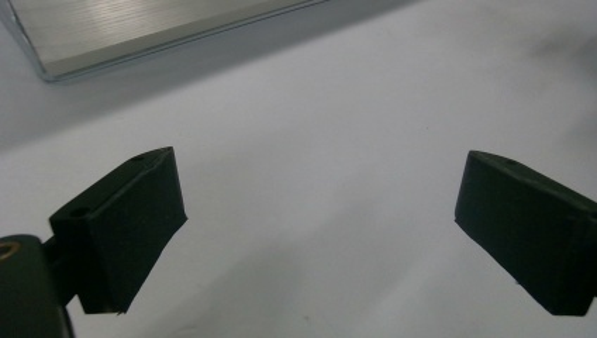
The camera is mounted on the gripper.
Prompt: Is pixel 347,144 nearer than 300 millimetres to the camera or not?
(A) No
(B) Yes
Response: B

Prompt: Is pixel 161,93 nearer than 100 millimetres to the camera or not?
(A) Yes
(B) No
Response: B

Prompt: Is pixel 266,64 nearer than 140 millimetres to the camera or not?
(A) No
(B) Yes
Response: A

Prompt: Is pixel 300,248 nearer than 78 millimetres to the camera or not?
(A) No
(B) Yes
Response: A

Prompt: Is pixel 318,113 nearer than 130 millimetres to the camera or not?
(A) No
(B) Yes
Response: A

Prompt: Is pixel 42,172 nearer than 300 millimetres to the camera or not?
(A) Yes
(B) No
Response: A

